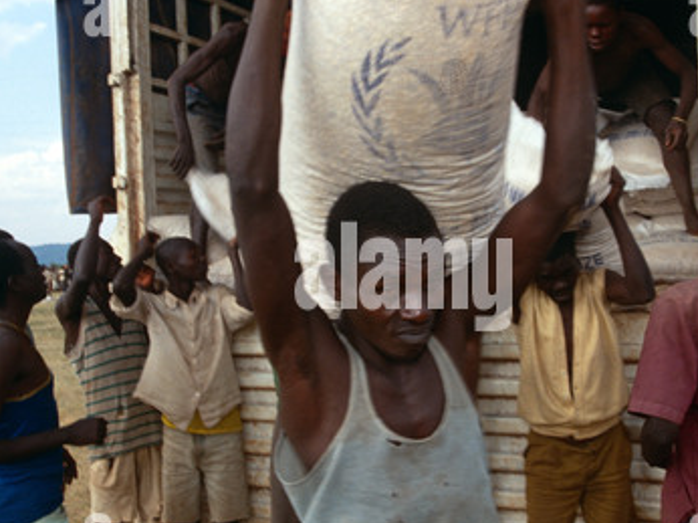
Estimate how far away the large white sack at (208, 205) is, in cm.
288.9
